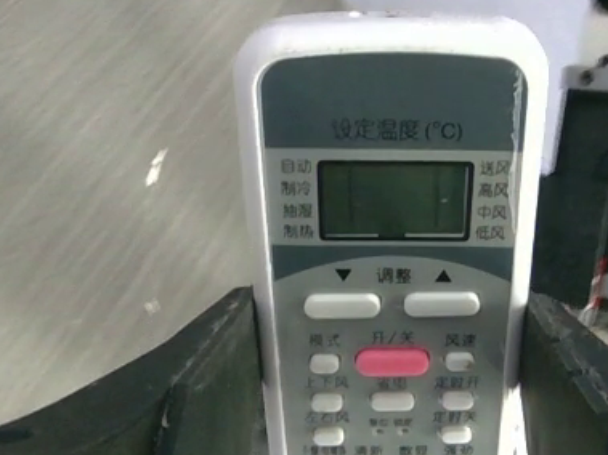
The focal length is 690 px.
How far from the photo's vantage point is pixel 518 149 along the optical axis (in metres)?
0.116

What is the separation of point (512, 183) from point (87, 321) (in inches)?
13.69

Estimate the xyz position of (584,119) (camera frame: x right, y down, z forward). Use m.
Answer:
(0.110, -0.042, 0.258)

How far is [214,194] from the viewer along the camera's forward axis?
0.509 m

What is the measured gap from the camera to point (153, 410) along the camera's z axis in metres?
0.084

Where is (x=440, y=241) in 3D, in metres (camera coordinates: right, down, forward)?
(0.025, 0.002, 0.125)

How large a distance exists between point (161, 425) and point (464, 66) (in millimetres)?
71

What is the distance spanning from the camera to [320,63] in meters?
0.113

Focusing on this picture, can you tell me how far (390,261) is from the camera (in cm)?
12.8

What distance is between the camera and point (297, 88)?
0.379ft

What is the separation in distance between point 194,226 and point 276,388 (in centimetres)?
35.8

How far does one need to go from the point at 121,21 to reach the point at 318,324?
36.9 cm

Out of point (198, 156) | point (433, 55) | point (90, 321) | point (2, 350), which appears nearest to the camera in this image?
point (433, 55)

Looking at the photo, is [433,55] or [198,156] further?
[198,156]

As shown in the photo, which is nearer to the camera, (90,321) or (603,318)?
(603,318)

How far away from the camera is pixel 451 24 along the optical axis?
0.111 metres

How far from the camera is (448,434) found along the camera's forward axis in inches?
5.68

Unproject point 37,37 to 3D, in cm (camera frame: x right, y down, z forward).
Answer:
(-14.7, -10.7, 40.7)

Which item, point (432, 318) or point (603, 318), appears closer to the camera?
point (432, 318)

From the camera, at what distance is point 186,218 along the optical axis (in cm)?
48.6

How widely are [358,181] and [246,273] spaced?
414 millimetres

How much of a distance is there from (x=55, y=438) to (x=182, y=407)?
0.84 inches

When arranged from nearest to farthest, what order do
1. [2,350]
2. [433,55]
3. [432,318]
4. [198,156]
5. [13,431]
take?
1. [13,431]
2. [433,55]
3. [432,318]
4. [2,350]
5. [198,156]
